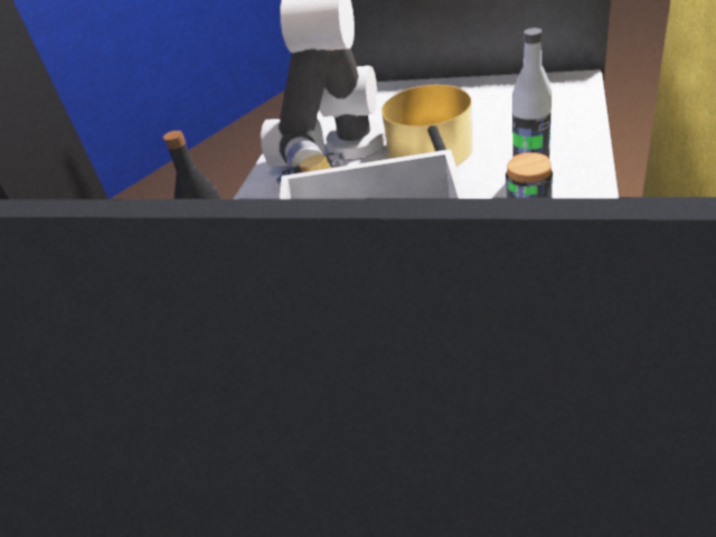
Seen from the camera, the pot at pixel (x=429, y=112) lies at a depth of 150.3 centimeters.
Comparing the surface at (x=417, y=480) with the bottle at pixel (x=531, y=102), the nearer to the camera is the surface at (x=417, y=480).
Measured from the camera, the surface at (x=702, y=501) is 45.4 centimeters away.
The distance between the lens and the surface at (x=573, y=346) is 38.4 centimeters.
The distance from the camera to the surface at (x=380, y=90) is 176.1 centimeters.
The depth at the surface at (x=298, y=35) is 121.3 centimeters.
